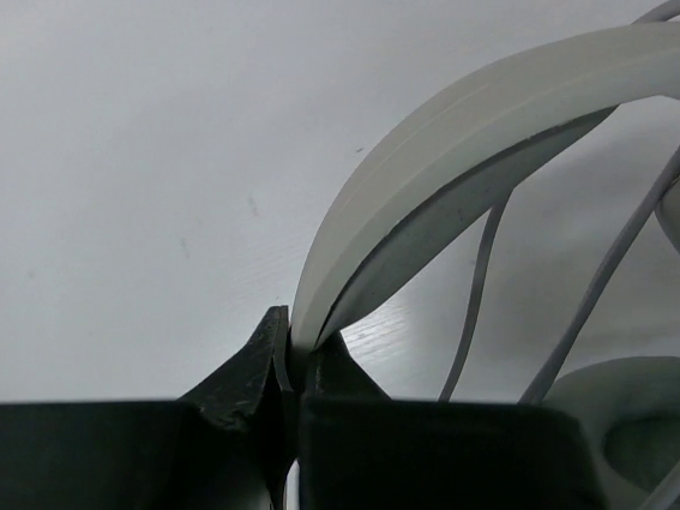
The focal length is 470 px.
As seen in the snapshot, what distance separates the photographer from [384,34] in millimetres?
338

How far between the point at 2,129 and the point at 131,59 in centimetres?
14.3

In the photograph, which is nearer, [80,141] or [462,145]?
[462,145]

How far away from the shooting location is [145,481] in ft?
0.11

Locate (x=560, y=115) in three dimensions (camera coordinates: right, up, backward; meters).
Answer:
(0.040, 0.025, -0.087)

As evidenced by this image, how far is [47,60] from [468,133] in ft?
1.49

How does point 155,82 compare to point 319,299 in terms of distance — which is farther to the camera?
point 155,82

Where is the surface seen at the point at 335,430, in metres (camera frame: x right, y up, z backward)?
(0.000, -0.013, -0.033)

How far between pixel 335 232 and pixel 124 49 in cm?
37.7

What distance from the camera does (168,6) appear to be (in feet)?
1.26

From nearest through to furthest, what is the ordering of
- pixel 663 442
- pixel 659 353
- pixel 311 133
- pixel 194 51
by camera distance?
1. pixel 663 442
2. pixel 659 353
3. pixel 311 133
4. pixel 194 51

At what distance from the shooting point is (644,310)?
28.3cm

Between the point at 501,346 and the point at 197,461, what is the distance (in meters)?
0.28

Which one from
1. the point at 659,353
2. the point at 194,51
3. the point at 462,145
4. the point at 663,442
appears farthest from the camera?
the point at 194,51

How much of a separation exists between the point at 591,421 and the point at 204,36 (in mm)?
368

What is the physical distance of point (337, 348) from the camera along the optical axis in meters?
0.11

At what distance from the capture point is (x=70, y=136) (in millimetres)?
397

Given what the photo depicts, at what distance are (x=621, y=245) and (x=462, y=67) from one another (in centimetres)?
15.2

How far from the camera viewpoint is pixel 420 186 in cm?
9.3

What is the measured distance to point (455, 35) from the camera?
1.070 feet

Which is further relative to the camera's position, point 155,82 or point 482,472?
point 155,82

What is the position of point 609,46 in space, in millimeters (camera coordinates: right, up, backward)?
(51, 39, -91)

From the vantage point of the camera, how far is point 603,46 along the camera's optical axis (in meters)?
0.09
